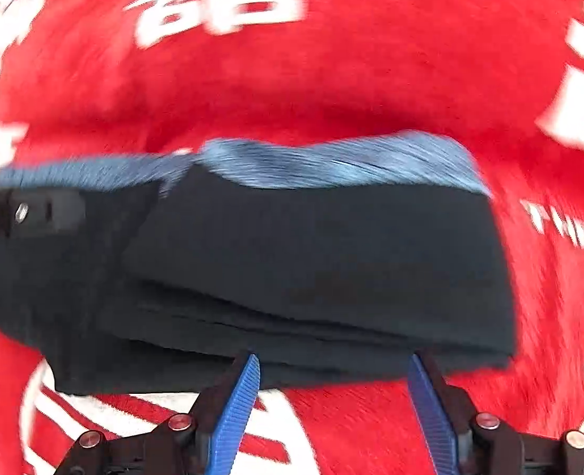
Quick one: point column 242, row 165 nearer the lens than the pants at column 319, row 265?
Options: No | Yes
No
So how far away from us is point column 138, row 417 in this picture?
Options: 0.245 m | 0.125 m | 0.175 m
0.175 m
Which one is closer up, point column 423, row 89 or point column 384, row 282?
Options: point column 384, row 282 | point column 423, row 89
point column 384, row 282
